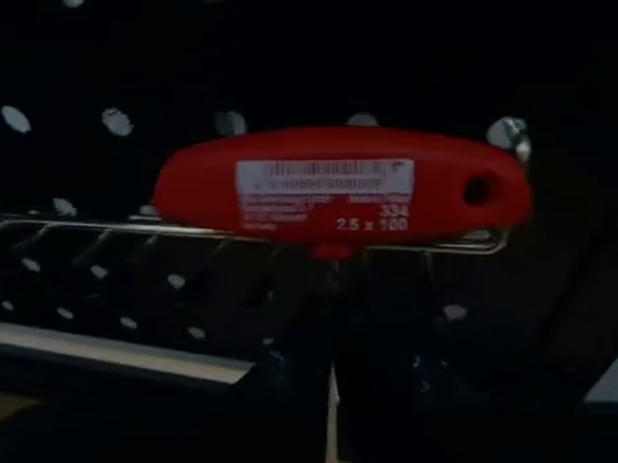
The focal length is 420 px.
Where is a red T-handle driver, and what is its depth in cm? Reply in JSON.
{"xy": [338, 182], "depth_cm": 8.2}
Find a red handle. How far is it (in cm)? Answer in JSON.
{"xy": [325, 208], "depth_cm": 8.4}
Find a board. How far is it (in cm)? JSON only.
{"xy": [26, 143], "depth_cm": 12.0}
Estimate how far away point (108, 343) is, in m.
0.200
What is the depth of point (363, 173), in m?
0.081
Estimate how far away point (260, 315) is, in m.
0.155
